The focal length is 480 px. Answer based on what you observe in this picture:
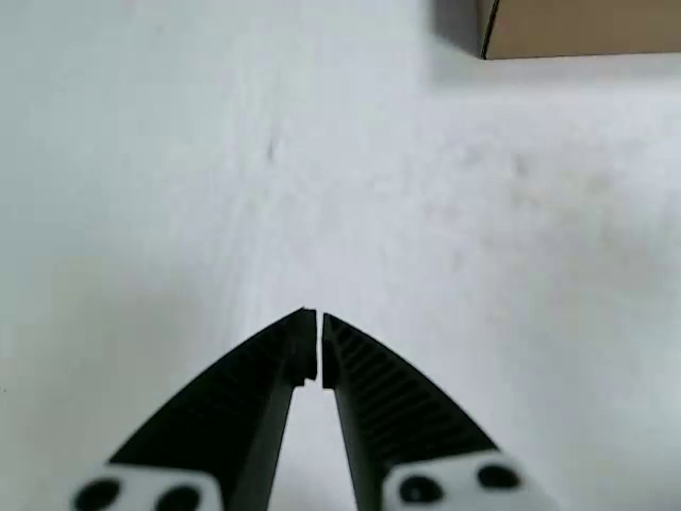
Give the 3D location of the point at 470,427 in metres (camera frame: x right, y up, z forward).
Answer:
(0.024, -0.032, 0.089)

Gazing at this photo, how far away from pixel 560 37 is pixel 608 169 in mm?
85

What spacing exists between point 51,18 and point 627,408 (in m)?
0.423

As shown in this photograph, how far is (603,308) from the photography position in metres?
0.242

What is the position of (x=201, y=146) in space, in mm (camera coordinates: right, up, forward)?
(-84, 67, 293)

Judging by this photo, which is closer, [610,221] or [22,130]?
[610,221]

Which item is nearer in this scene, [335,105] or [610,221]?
[610,221]

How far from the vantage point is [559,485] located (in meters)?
0.221

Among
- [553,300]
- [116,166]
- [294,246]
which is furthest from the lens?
[116,166]

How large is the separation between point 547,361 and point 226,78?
24.8 cm

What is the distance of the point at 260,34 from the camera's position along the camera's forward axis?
31.1 cm

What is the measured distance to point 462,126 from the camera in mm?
279

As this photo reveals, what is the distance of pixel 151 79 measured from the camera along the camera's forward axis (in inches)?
12.18

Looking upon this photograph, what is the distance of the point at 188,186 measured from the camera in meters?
0.285

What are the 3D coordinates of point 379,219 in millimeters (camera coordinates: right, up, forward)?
(22, 20, 268)

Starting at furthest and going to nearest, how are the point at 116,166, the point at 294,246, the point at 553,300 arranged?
the point at 116,166 → the point at 294,246 → the point at 553,300

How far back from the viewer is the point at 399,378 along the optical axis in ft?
0.345

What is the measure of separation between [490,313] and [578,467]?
0.261 feet

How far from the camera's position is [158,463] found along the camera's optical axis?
81mm

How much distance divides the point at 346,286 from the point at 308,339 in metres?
0.135

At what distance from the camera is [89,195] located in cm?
29.1

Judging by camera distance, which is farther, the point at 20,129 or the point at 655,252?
the point at 20,129

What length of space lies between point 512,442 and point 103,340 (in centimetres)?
21.8
